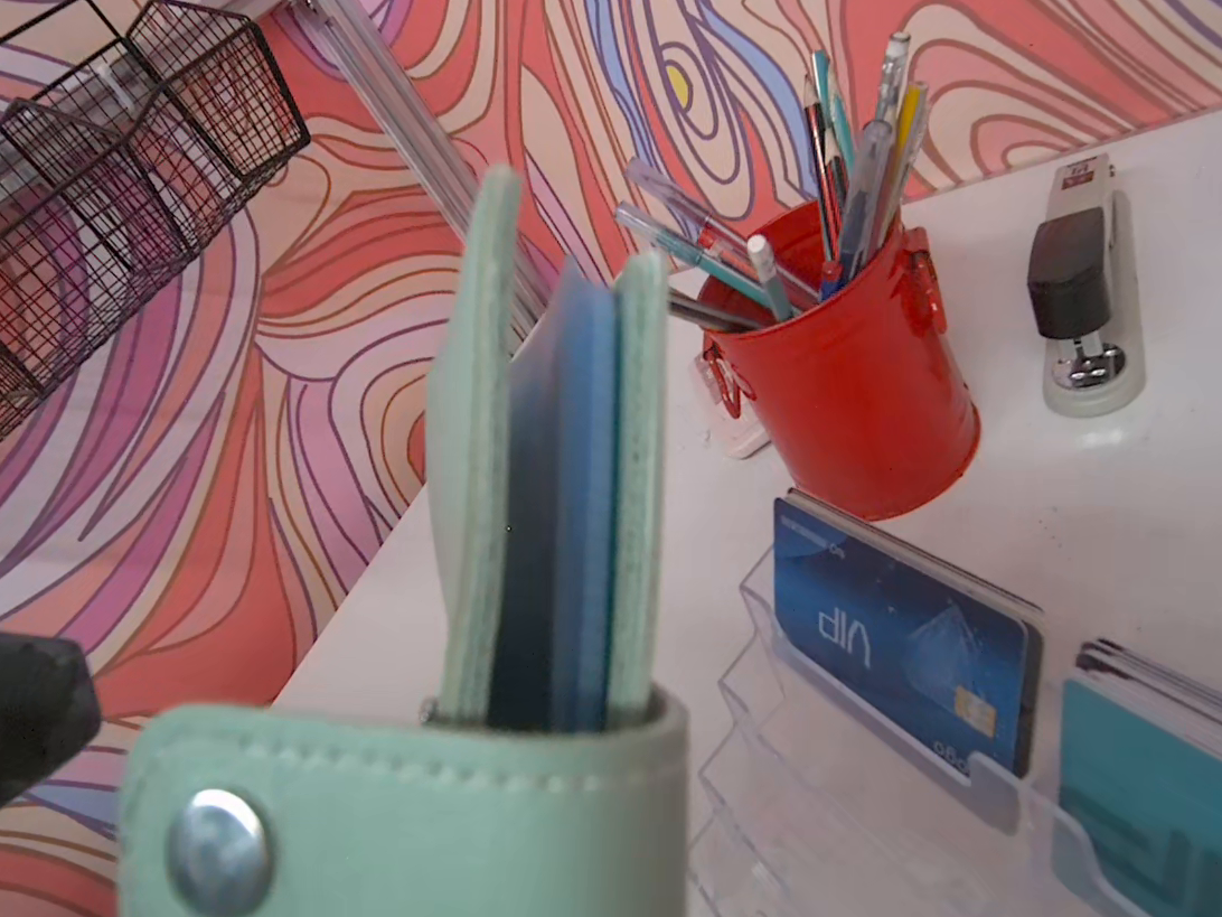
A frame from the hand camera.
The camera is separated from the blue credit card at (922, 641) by nineteen centimetres.
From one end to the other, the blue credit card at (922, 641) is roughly eight centimetres.
